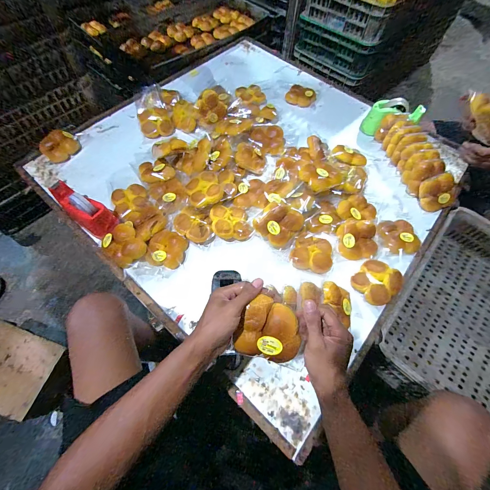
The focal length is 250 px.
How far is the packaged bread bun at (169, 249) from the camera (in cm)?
72.2
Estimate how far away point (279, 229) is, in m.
0.68
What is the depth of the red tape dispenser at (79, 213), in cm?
74.0
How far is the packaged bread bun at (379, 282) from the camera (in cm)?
68.4
